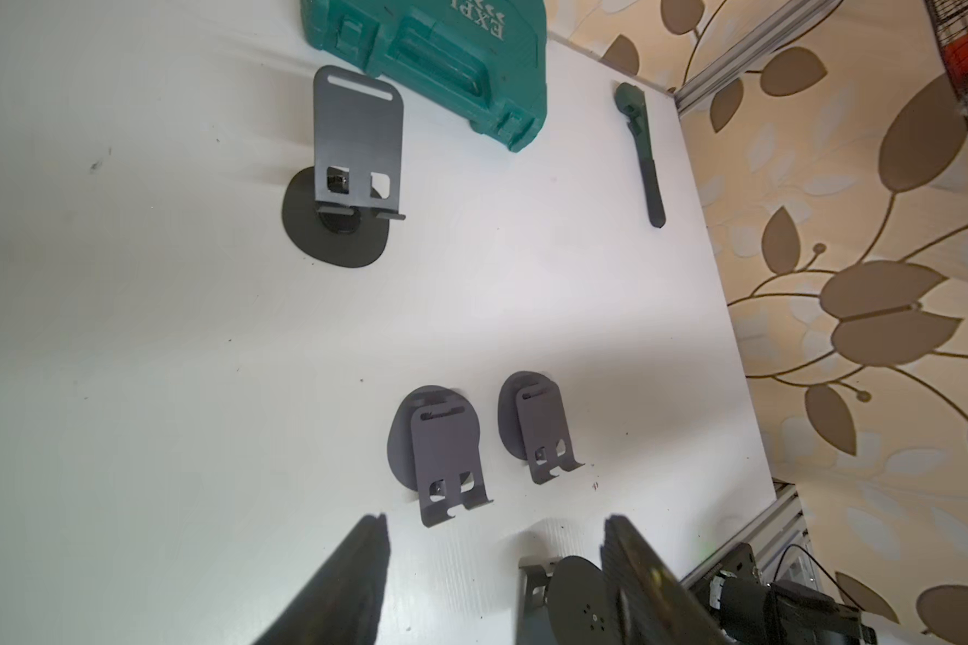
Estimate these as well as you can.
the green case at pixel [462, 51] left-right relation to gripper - left
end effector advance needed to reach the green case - 0.380 m
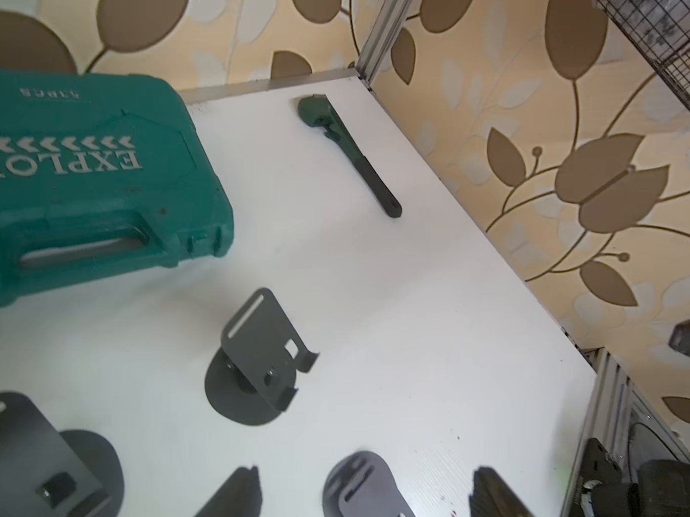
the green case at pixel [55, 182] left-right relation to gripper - left
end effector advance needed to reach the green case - 0.214 m
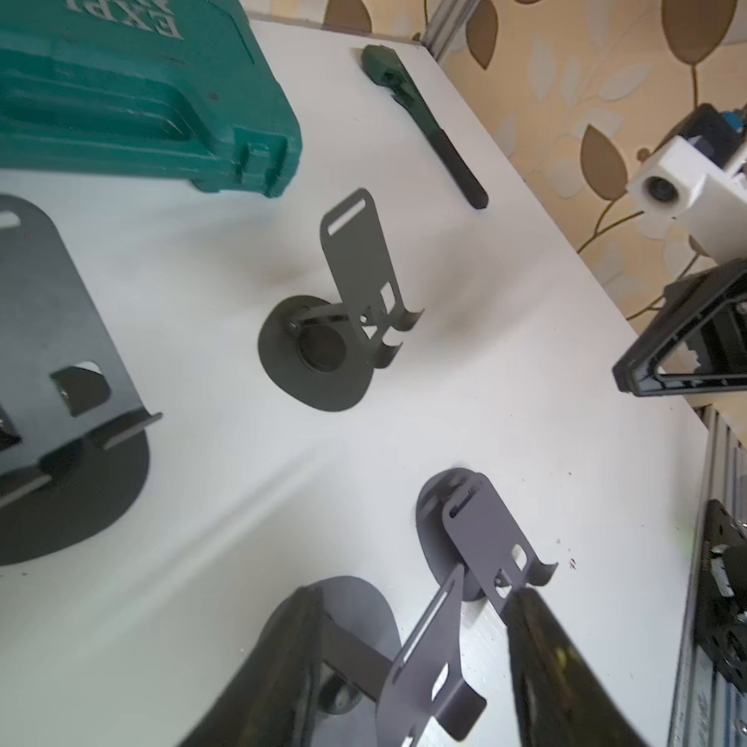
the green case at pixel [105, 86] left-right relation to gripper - left
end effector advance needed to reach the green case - 0.220 m
